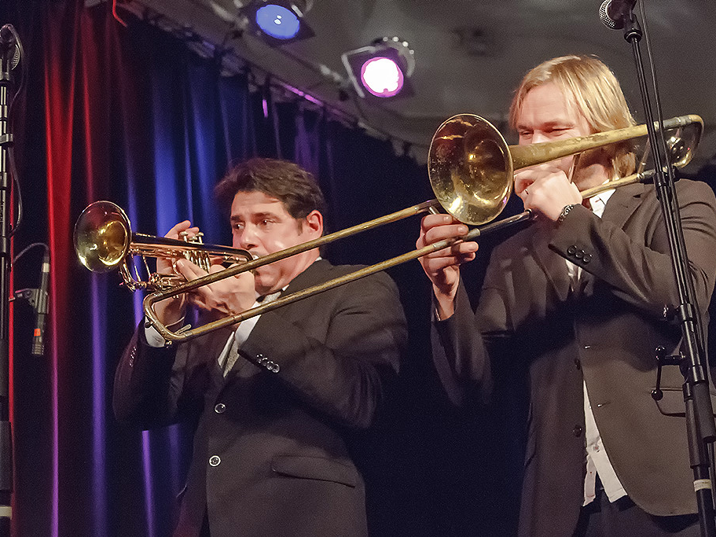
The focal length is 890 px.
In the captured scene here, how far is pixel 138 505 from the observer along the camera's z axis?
128 inches

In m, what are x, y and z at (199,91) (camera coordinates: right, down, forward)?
(-0.67, -0.74, 3.75)

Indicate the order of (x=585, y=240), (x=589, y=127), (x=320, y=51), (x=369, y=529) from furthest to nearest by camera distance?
(x=320, y=51) > (x=369, y=529) > (x=589, y=127) > (x=585, y=240)

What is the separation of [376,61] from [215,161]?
0.79m

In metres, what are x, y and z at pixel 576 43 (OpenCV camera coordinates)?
(0.86, -0.89, 3.52)

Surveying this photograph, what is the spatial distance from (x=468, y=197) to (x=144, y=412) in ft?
3.96

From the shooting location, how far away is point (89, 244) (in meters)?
2.84

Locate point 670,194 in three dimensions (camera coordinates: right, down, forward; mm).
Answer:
(702, -166, 2007)

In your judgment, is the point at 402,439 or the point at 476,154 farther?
the point at 402,439

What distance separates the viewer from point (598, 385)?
7.33 feet

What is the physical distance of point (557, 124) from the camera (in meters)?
2.67

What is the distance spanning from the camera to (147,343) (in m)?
2.70

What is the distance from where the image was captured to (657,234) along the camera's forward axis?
7.89ft

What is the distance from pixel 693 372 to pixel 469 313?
763 mm

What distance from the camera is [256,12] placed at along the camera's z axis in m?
3.73

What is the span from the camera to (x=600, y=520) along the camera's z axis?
218 centimetres

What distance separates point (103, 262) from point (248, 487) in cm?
87

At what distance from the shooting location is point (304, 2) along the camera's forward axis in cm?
371

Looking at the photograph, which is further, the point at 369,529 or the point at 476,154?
the point at 369,529

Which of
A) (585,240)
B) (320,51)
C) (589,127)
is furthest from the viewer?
(320,51)

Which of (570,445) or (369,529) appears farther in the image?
(369,529)

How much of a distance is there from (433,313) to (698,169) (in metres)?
1.28

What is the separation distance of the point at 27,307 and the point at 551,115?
6.51 ft
